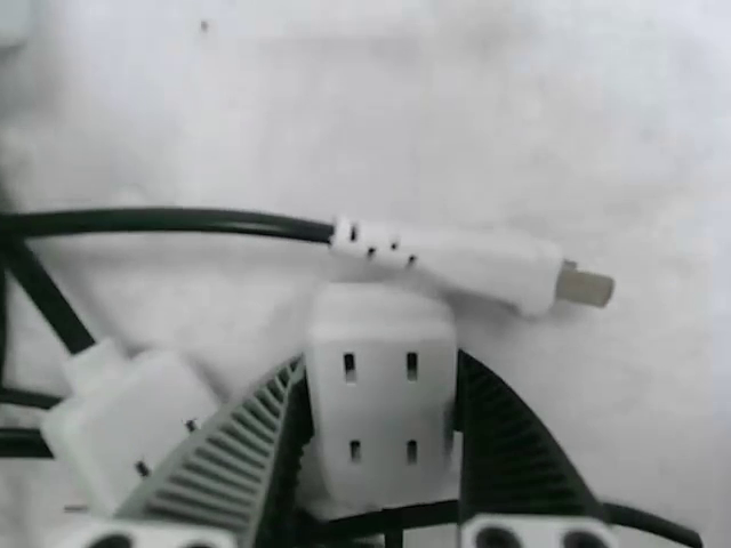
Q1. the white outlet block how wide
A1. 0.028 meters

Q2. Give the true size of the white outlet block along its longest axis.
A2. 0.048 meters

Q3. How far is the loose white two-prong plug at x=457, y=260 located from the white outlet block at x=379, y=394?
A3. 0.030 meters

